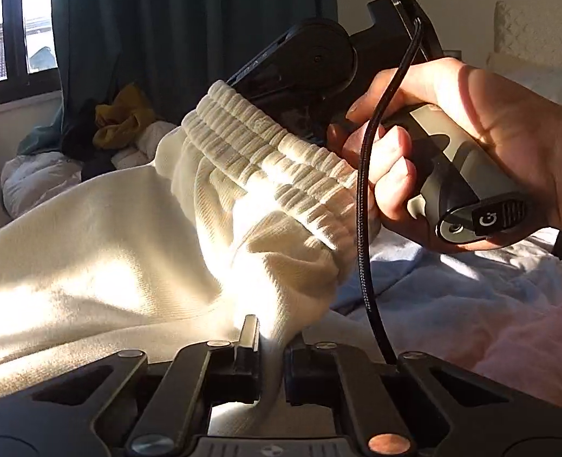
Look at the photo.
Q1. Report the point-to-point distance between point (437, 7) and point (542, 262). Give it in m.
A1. around 1.42 metres

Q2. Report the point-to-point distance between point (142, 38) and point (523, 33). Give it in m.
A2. around 1.44 metres

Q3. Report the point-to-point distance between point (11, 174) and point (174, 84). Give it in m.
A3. around 0.78 metres

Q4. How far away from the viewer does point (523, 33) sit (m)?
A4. around 1.08 metres

